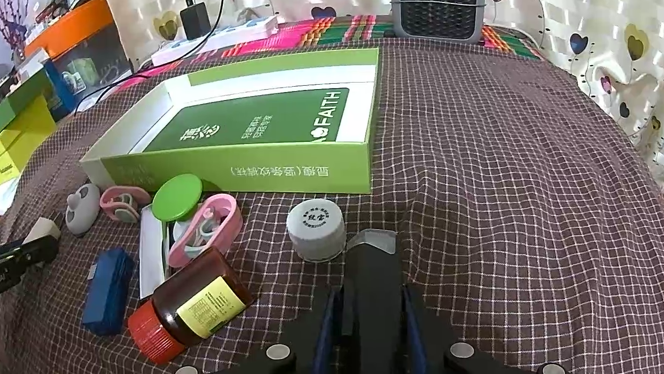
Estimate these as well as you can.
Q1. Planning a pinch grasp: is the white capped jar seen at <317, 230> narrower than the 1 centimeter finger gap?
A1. Nope

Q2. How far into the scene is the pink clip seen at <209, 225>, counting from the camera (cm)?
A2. 15.0 centimeters

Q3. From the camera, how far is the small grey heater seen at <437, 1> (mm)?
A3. 291 millimeters

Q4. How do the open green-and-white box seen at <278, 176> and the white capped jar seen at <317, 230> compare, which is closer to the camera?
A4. The white capped jar

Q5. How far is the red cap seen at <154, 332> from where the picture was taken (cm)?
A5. 9.5 centimeters

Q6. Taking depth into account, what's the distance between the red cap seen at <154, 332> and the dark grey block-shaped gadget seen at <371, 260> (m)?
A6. 0.095 meters

